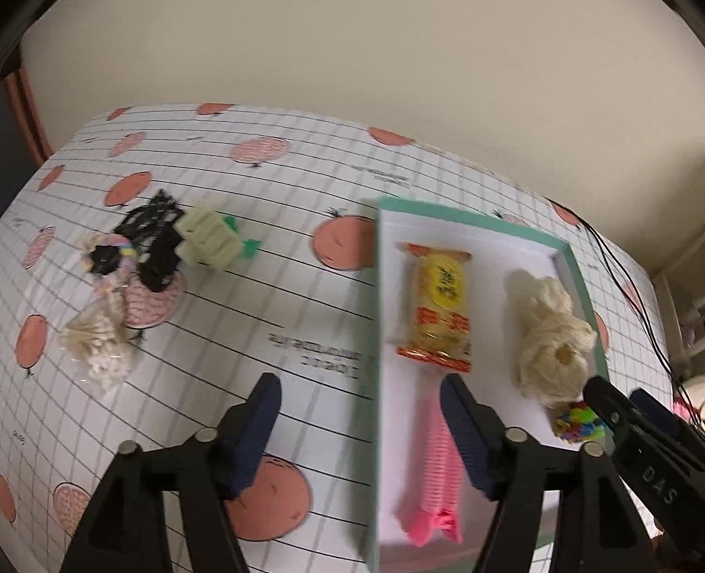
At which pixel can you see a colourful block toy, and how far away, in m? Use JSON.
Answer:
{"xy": [578, 421], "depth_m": 0.156}

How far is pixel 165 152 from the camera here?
0.976 ft

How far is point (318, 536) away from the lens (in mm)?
130

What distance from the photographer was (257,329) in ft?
0.652

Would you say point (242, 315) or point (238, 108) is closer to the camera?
point (242, 315)

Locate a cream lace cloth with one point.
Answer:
(550,338)

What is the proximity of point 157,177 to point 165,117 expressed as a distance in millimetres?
194

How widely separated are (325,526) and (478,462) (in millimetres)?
129

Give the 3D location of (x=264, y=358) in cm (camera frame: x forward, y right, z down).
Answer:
(18.8, -6.1, 4.9)

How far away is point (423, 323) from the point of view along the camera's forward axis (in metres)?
0.188

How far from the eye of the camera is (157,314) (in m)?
0.191

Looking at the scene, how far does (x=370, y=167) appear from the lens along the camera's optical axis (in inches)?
12.23

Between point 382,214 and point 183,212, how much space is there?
0.175 meters

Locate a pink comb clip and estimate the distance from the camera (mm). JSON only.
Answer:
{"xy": [435, 470], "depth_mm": 141}

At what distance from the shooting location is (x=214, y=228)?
0.621ft

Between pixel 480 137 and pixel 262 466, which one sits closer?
pixel 262 466

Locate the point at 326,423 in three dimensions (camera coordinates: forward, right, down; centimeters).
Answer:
(17.1, -1.7, 8.9)

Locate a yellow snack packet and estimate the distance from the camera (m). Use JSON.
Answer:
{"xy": [439, 303], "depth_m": 0.195}

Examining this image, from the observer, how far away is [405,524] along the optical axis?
0.450 feet

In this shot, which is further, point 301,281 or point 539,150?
point 539,150

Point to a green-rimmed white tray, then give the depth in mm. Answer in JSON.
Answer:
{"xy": [377, 320], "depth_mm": 193}

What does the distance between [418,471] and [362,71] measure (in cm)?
47.5
